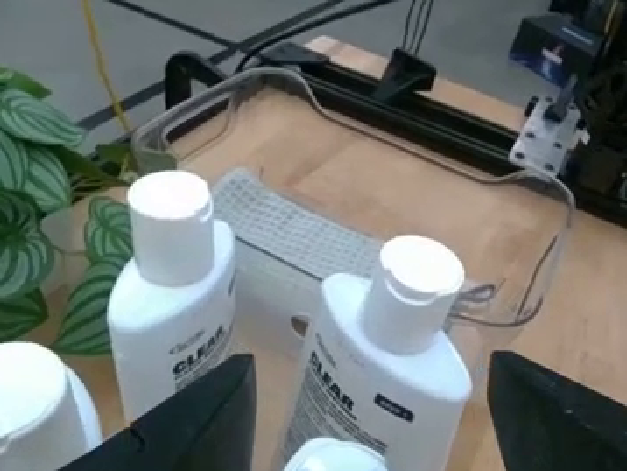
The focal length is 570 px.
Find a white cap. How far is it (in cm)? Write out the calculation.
Position in the image: (169, 195)
Edge pixels: (167, 170), (178, 283)
Size in the image = sqrt((178 - 167)^2 + (283 - 170)^2) = 114 px
True size: about 3.7 cm
Distance = focal length * true size / size in the image = 570 * 3.7 / 114 = 18.5 cm
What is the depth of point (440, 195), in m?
0.54
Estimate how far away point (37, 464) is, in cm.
12.5
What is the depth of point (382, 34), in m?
3.17
